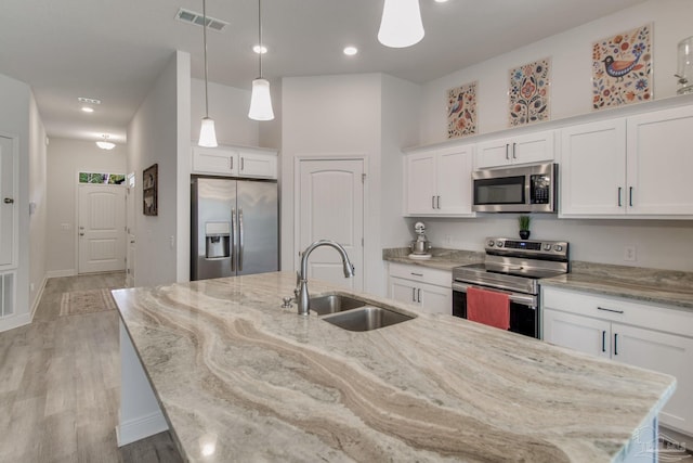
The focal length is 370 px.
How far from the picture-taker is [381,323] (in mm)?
1835

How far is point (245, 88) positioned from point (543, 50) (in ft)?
10.4

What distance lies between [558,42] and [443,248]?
85.0 inches

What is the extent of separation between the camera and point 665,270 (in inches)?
102

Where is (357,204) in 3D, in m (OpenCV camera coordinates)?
(0.12, -0.29, 3.97)

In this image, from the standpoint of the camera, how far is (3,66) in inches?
154

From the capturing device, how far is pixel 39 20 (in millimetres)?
2949

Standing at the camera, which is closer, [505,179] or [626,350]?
[626,350]

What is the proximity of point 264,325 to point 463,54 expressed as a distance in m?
3.26

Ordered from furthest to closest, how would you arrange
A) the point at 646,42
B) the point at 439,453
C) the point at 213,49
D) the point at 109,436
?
1. the point at 213,49
2. the point at 646,42
3. the point at 109,436
4. the point at 439,453

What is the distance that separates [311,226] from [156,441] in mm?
2364

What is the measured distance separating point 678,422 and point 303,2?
139 inches

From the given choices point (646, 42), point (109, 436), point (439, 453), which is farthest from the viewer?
point (646, 42)

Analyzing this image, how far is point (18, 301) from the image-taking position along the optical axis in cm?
434

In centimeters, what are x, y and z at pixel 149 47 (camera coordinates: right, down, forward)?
(-180, -169, 341)

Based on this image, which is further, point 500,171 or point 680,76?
point 500,171

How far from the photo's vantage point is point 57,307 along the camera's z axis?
5.22m

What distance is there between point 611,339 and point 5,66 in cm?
598

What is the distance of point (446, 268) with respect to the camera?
11.0 feet

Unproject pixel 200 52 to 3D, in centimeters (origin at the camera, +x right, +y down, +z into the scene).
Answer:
(-138, -169, 351)

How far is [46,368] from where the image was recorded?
3.18 m

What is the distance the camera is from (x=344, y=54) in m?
3.52

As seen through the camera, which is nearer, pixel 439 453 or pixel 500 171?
pixel 439 453
